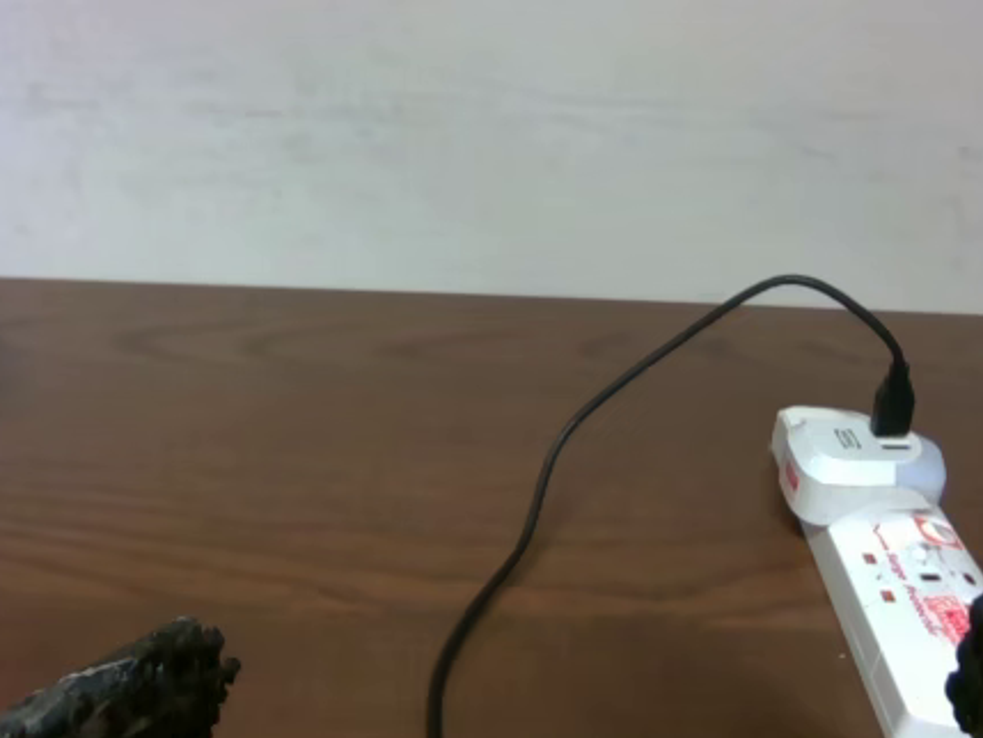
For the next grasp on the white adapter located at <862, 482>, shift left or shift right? I'm going with right.
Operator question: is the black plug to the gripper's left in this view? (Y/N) N
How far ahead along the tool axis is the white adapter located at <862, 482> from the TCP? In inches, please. 8.5 inches in the pointing direction.
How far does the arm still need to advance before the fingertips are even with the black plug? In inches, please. Something like 9.2 inches.
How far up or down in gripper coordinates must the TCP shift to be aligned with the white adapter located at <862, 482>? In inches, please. It's 3.7 inches down.
